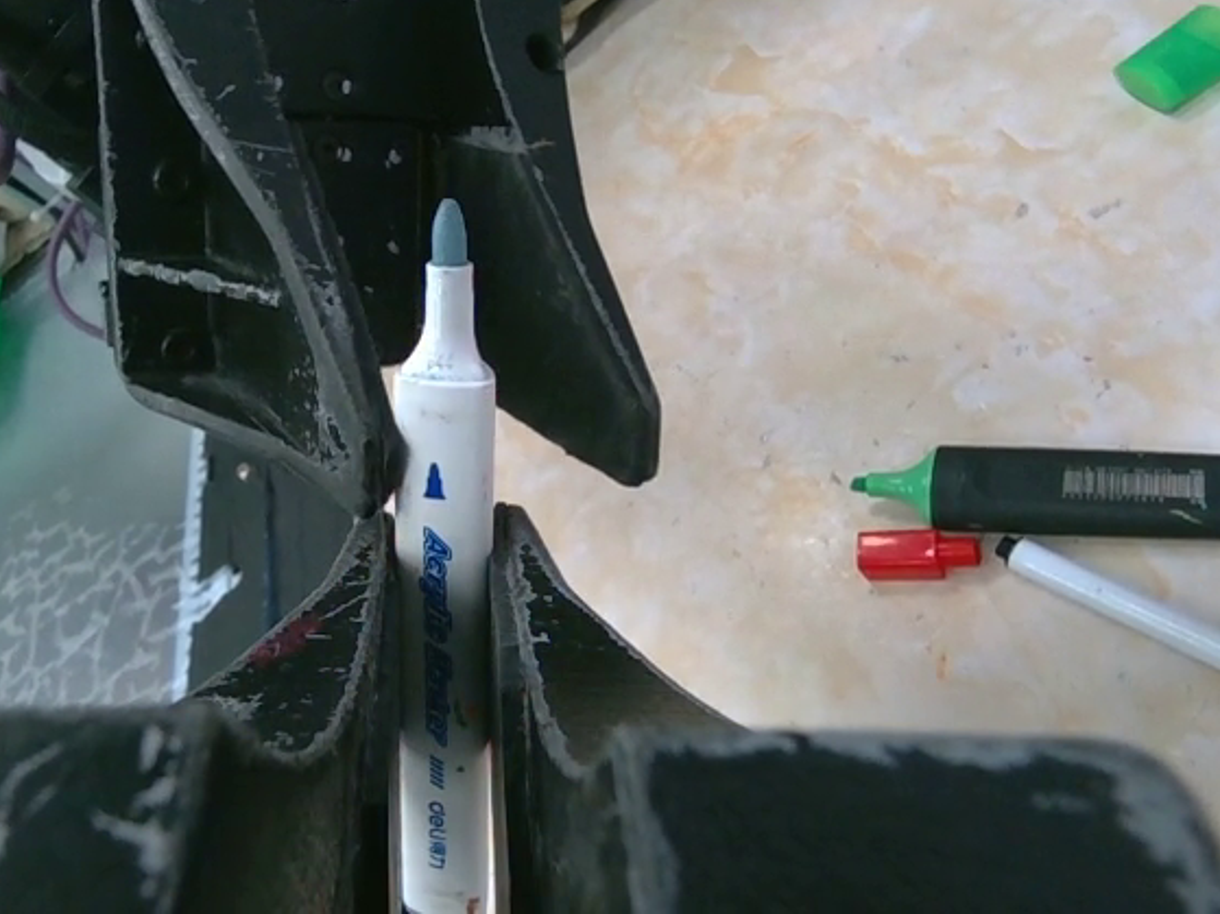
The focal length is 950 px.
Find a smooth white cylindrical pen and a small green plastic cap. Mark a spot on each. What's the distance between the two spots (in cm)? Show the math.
Smooth white cylindrical pen: pixel (439, 385), depth: about 11.3 cm
Small green plastic cap: pixel (1205, 46), depth: about 30.8 cm
Difference in the image plane: about 26.9 cm
Depth difference = 30.8 - 11.3 = 19.5 cm
Straight-line distance = sqrt(difference in the image plane^2 + depth difference^2) = sqrt(26.9^2 + 19.5^2) = 33.2 cm
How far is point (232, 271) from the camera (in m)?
0.16
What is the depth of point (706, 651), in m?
0.32
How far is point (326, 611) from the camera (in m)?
0.10
